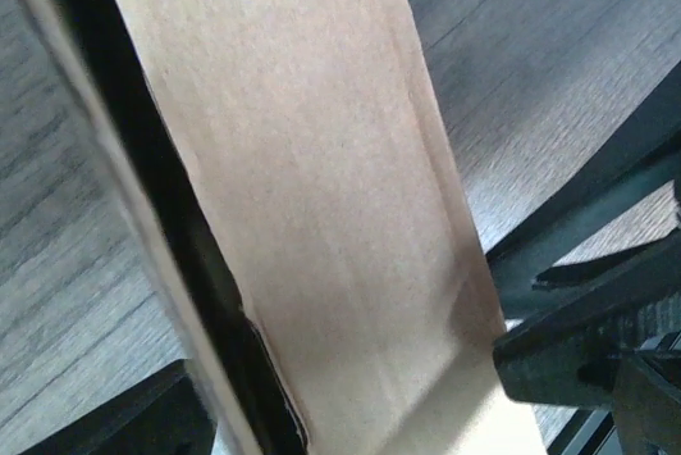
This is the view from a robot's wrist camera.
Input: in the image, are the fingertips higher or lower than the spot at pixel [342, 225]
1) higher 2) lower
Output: 2) lower
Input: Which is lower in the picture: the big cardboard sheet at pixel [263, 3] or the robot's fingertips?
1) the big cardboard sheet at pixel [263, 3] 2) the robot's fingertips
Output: 2) the robot's fingertips
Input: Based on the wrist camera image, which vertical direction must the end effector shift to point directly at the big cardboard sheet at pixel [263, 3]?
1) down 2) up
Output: 2) up
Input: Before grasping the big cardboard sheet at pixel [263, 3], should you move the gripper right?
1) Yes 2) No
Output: 2) No
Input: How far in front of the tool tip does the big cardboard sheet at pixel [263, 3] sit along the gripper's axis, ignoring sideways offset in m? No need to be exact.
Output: 0.02 meters
